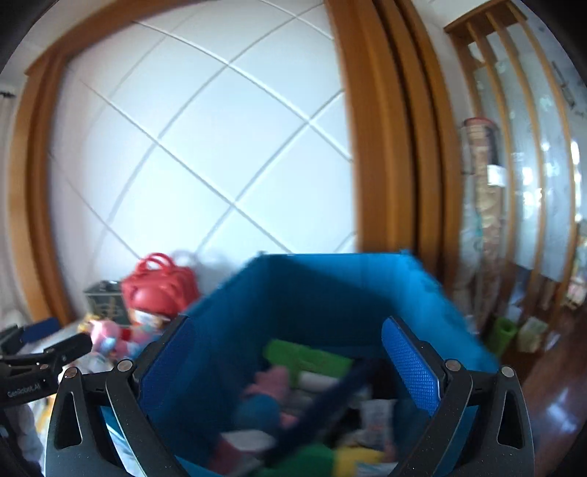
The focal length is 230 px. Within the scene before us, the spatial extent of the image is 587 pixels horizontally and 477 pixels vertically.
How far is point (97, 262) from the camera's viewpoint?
0.679 metres

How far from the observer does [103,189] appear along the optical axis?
0.636 metres

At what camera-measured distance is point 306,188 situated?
83.5 cm

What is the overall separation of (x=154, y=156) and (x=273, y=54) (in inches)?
24.43

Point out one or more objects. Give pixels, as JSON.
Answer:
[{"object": "bin", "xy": [330, 293]}, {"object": "green box", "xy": [308, 358]}, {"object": "dark strap", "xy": [330, 403]}]

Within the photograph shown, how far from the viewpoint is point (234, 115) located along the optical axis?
730 millimetres

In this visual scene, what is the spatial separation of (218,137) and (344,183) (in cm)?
51.3

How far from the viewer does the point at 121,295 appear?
0.699 meters

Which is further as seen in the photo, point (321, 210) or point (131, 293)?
point (321, 210)

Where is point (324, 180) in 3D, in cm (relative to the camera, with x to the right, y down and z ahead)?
(13.0, -26.4, 83.1)

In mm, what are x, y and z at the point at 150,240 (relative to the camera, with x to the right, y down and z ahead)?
(-536, -34, 744)

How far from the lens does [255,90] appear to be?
71.9cm

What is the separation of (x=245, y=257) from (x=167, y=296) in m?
0.337

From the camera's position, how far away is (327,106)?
28.93 inches

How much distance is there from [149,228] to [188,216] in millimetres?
165

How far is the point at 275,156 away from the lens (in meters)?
0.811
